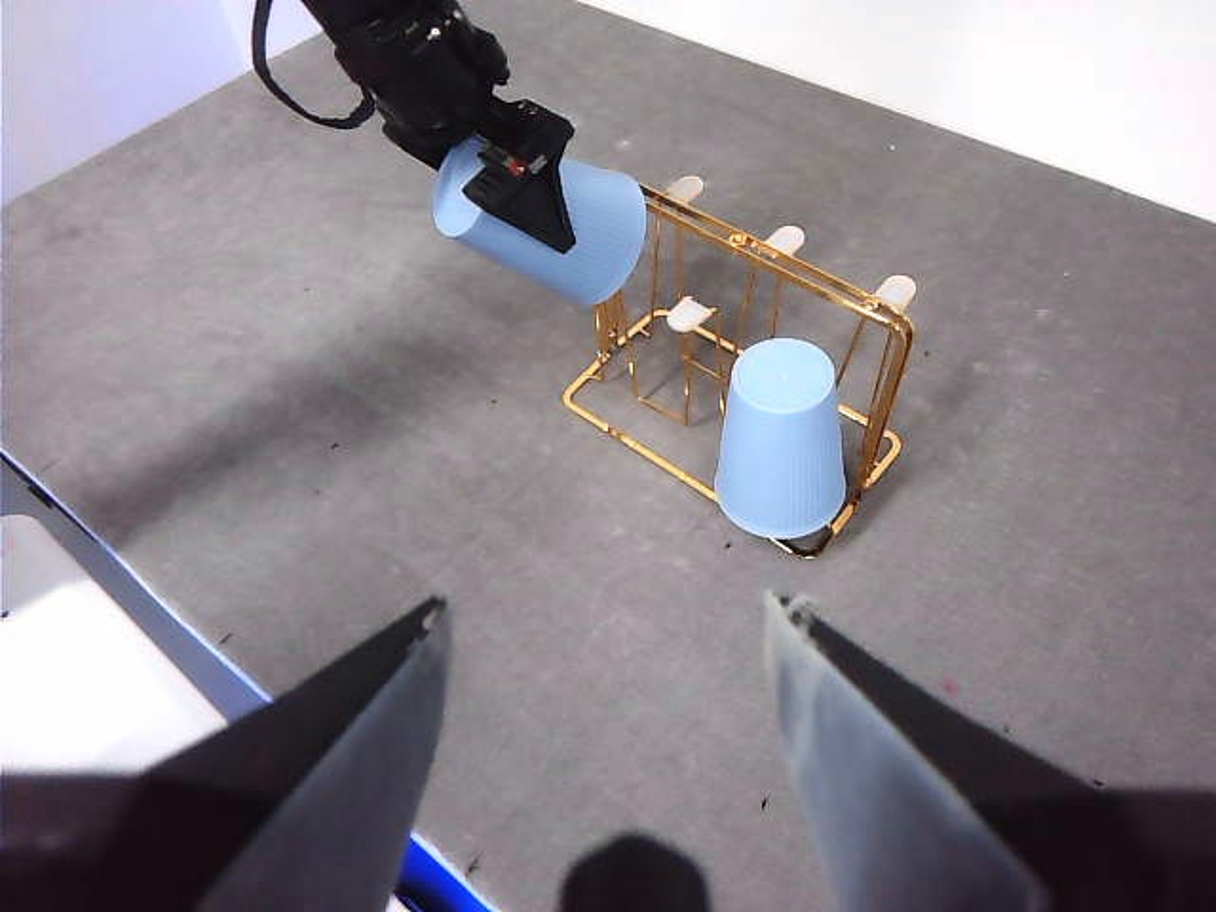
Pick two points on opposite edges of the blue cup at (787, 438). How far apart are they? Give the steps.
Real span ≈ 6.5 cm
Edge pixels: (722, 438), (840, 438)
Span in pixels = 840 − 722 = 118 px
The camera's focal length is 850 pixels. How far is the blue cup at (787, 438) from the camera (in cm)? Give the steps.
Distance from the camera = focal length × real span / span in pixels = 850 × 6.5 / 118 = 46.8 cm
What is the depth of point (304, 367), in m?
0.68
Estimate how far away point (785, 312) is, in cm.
69.6
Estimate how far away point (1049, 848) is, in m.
0.07
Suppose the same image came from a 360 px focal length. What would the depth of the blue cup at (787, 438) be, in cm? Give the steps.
Distance from the camera = focal length × real span / span in pixels = 360 × 6.5 / 118 = 19.8 cm
